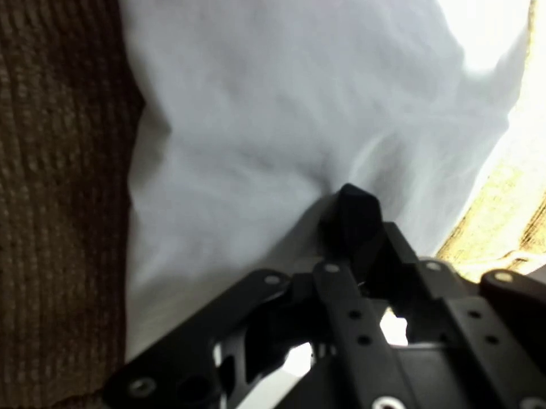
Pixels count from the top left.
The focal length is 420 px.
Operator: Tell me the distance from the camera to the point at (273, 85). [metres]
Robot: 0.126 meters
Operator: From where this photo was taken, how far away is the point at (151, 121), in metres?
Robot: 0.115 meters
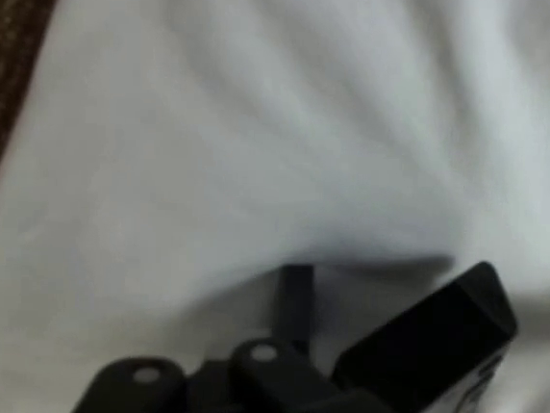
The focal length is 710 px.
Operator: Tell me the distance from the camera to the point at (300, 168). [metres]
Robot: 0.140 meters
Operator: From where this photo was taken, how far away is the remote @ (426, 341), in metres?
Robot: 0.128 meters
